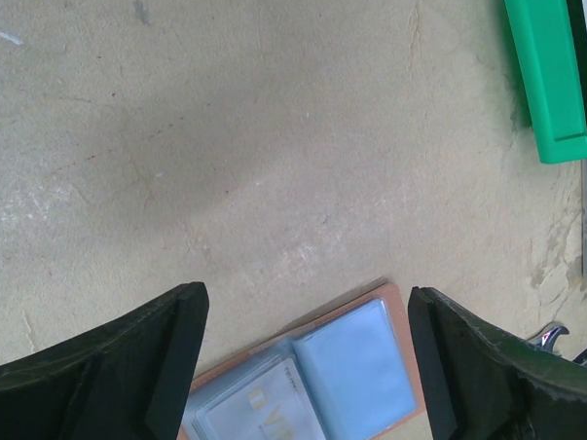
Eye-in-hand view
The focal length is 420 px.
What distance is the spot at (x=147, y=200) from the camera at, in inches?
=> 8.4 inches, roughly.
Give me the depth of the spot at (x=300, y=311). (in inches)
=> 10.0 inches from the camera.
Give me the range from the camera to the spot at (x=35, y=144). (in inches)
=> The depth is 7.6 inches.
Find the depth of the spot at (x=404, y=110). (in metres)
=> Looks like 0.249 metres.
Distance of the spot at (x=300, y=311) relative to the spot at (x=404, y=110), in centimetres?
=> Close to 13.7 centimetres.
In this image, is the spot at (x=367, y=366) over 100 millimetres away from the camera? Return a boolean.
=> true
